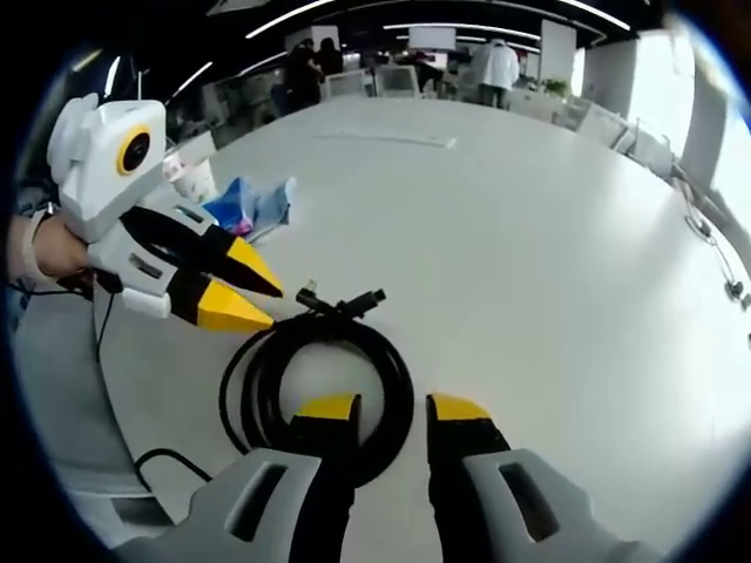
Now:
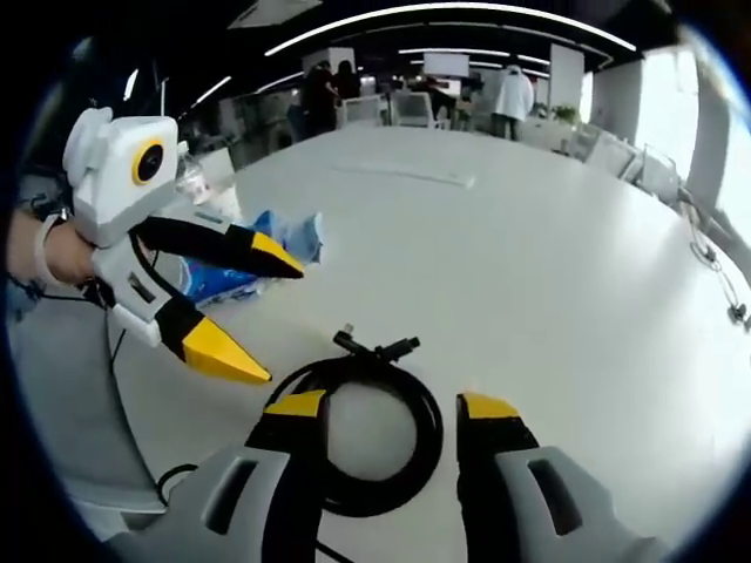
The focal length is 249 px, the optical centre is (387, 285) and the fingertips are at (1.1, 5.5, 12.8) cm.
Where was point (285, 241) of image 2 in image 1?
[257, 208]
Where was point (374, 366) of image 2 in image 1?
[337, 324]
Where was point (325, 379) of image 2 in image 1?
[285, 342]
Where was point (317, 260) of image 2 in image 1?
[286, 222]
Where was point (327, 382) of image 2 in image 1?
[288, 345]
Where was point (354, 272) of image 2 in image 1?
[323, 231]
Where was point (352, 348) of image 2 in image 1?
[312, 305]
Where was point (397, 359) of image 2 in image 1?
[362, 315]
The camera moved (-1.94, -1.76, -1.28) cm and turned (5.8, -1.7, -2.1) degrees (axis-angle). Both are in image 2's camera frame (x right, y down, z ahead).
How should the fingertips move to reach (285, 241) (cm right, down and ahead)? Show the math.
Same point in image 1: (257, 208)
Lens distortion: too large to triangulate
Depth by eye: about 28.2 cm
Right of the camera: about -12.4 cm
Down from the camera: about -5.4 cm
From the fingertips = (right, down, depth) - fingertips = (-12.4, -5.4, 28.2) - (1.1, 5.5, 12.8) = (-13.5, -10.9, 15.4) cm
Between the fingers? no
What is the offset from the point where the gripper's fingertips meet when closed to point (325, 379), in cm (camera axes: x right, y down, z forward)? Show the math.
Same point in image 1: (285, 342)
Lens distortion: too large to triangulate
Depth by eye: about 15.9 cm
Right of the camera: about -4.3 cm
Down from the camera: about 6.5 cm
From the fingertips = (right, down, depth) - fingertips = (-4.3, 6.5, 15.9) - (1.1, 5.5, 12.8) = (-5.4, 1.0, 3.1) cm
Between the fingers? no
